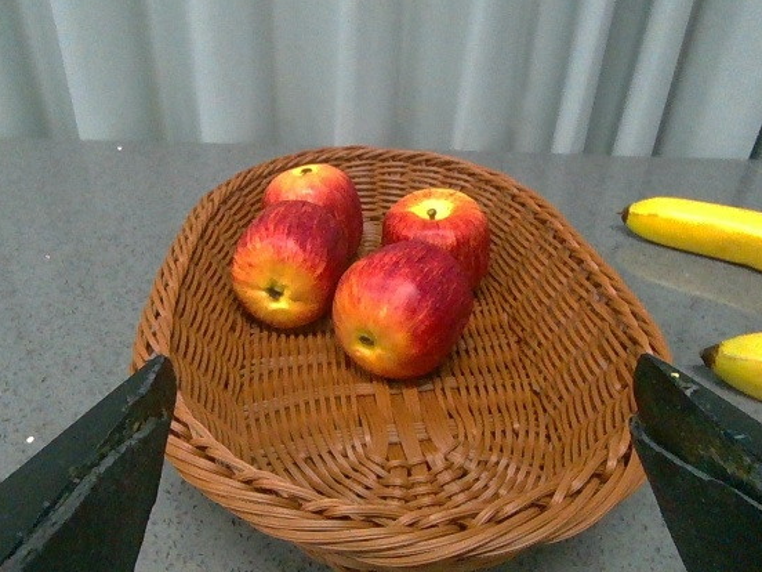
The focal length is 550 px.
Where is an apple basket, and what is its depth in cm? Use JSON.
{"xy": [475, 462], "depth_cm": 25.0}
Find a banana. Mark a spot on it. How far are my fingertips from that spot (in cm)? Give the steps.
Where the fingertips would meet: pixel (393, 364), depth ≈ 10.2 cm
Banana: pixel (746, 236), depth ≈ 41.8 cm
Forward = object depth − fingertip depth = 41.8 − 10.2 = 31.6 cm
Right of the fingertips ≈ 29.9 cm
Down from the fingertips ≈ -3.0 cm
Distance = √(forward² + right² + down²) = √(31.6² + 29.9² + (-3.0)²) = 43.6 cm
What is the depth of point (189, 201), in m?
0.52
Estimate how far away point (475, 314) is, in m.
0.35
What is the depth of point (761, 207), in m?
0.53
